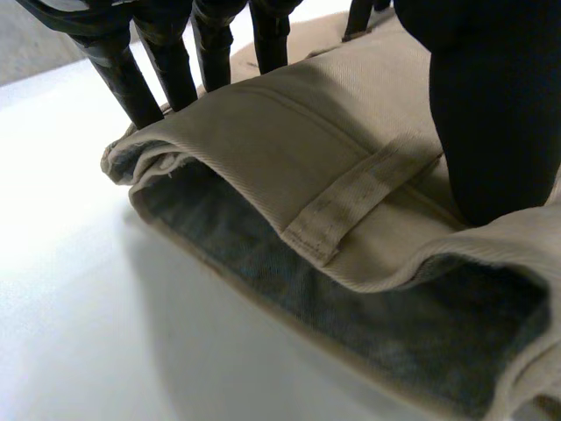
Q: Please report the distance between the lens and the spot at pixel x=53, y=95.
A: Roughly 0.437 metres
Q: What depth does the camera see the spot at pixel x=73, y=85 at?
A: Roughly 0.456 metres
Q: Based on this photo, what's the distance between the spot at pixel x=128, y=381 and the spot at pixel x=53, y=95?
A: Roughly 0.395 metres
